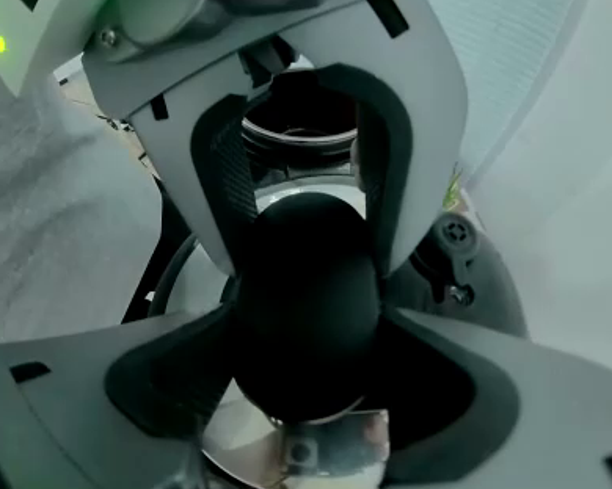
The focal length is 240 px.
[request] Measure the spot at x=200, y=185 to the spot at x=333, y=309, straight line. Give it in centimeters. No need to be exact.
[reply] 7 centimeters
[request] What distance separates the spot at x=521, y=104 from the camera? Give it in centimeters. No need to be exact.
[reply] 42 centimeters
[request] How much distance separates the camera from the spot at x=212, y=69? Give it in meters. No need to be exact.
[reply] 0.06 meters
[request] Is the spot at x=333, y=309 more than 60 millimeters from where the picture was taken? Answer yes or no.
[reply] Yes
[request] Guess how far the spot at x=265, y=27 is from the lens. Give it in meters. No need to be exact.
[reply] 0.05 meters
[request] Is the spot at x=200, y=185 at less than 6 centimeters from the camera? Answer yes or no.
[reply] No
